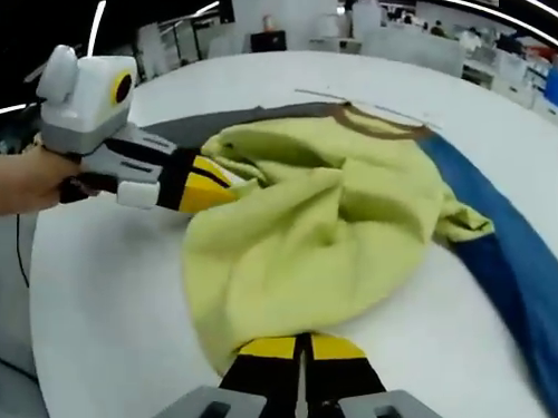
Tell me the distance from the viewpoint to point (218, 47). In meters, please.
1.449 m
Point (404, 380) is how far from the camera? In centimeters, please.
8.3 cm
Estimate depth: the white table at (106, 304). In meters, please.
0.145 m
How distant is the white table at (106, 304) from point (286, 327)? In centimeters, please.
15.5 cm
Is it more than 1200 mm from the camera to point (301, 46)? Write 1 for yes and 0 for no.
1
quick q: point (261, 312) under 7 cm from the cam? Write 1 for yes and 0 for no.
0
